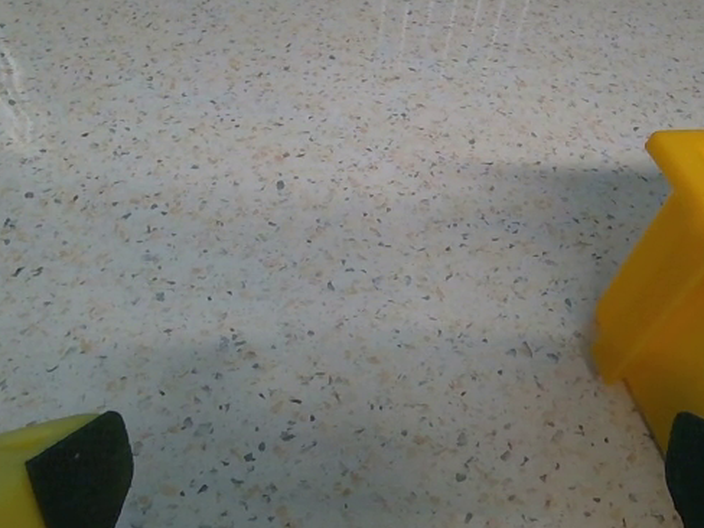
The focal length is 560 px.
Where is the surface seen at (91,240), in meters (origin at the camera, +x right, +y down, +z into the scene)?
(-0.098, -0.009, 0.219)

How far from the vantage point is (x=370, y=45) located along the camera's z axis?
31.8cm

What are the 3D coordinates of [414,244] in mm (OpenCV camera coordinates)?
(25, -8, 224)

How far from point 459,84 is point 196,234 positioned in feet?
0.54

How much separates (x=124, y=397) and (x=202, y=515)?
0.04 meters

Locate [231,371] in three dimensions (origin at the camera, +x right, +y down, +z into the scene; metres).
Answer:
(-0.039, 0.035, 0.186)

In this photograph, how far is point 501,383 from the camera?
187mm

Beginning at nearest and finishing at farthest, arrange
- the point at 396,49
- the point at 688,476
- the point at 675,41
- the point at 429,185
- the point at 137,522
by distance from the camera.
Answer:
the point at 688,476 < the point at 137,522 < the point at 429,185 < the point at 396,49 < the point at 675,41

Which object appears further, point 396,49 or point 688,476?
point 396,49

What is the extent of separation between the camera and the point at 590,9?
36.5 centimetres

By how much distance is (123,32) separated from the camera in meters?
0.31

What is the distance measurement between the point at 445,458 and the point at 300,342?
6.0 cm

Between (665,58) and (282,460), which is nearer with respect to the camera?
(282,460)

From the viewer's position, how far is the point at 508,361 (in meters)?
0.19

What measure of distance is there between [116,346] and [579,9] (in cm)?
35.2

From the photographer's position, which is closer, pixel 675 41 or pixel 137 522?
pixel 137 522

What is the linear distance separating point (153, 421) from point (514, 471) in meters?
0.11

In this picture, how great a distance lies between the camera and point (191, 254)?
0.22 metres

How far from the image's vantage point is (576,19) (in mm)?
355

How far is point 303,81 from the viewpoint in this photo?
0.29 meters

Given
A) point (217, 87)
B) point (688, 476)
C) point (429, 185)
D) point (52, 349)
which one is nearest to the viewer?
point (688, 476)

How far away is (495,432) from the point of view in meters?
0.18

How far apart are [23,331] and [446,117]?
202mm
